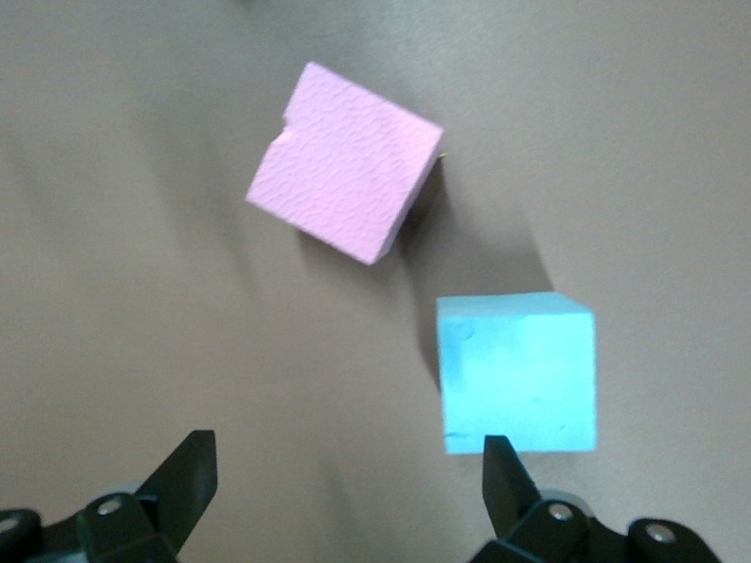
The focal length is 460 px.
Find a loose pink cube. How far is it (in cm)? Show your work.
Position in the image: (344, 161)
Endpoints: (308, 234), (379, 96)
Size in the image = √((379 - 308)² + (234 - 96)²) = 155 px
Physical size ≈ 6.0 cm
Depth = focal length · physical size / size in the image = 460 · 6.0 / 155 = 17.8 cm
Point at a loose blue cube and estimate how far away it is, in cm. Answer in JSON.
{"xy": [516, 370], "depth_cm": 18.4}
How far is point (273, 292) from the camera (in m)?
0.26
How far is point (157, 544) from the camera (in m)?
0.09
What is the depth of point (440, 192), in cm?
23.6
